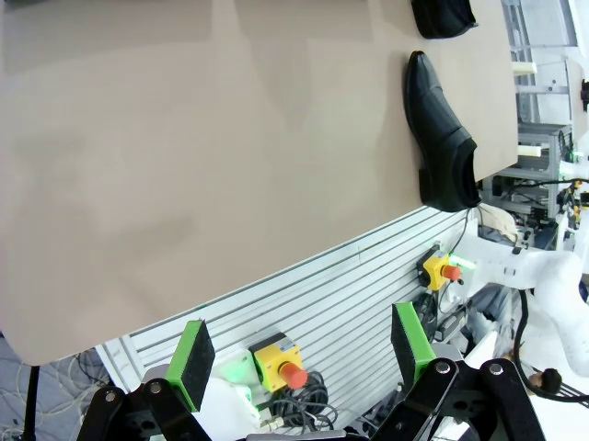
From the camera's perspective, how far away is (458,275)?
0.776 m

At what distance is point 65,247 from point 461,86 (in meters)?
0.723

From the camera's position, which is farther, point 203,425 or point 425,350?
point 203,425

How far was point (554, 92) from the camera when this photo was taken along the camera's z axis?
5.543 feet

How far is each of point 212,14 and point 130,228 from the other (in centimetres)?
23.9

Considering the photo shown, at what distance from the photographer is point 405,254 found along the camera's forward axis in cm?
79.7

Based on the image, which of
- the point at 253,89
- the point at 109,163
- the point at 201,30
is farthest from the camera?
the point at 253,89

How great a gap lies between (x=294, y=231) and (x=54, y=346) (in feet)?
1.022

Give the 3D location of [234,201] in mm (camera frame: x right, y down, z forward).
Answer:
(-69, -27, 359)

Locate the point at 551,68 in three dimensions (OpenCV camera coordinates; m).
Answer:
(3.046, -1.895, 2.831)

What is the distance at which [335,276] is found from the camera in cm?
66.8

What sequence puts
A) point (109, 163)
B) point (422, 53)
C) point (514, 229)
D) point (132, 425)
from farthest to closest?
point (514, 229) → point (422, 53) → point (109, 163) → point (132, 425)

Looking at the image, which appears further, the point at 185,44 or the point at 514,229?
the point at 514,229

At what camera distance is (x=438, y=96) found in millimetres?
463

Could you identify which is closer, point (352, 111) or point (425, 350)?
point (425, 350)

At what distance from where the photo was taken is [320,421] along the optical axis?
0.719 m

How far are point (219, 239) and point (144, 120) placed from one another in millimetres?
148

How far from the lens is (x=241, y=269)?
380 mm

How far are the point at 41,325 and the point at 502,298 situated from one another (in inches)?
111.36

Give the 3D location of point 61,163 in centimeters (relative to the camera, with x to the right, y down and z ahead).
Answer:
(-21.5, -5.7, 24.6)

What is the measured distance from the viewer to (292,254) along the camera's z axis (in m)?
0.419

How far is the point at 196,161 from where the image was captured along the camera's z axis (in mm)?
325

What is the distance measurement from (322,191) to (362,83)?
0.167 meters
